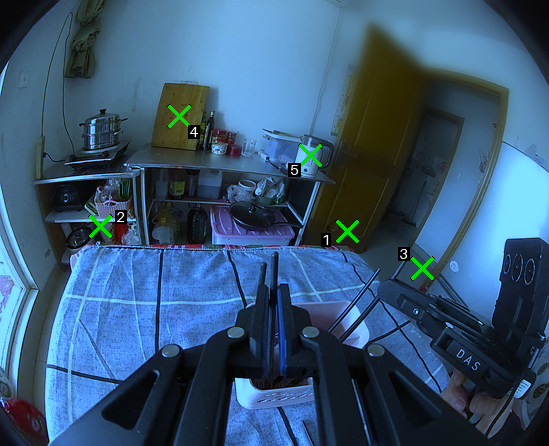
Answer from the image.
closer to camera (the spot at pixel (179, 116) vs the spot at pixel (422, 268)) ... spot at pixel (179, 116)
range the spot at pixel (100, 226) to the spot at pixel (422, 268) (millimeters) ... 3225
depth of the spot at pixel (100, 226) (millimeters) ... 1068
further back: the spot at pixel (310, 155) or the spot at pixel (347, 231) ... spot at pixel (347, 231)
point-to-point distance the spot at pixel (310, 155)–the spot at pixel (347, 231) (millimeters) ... 862
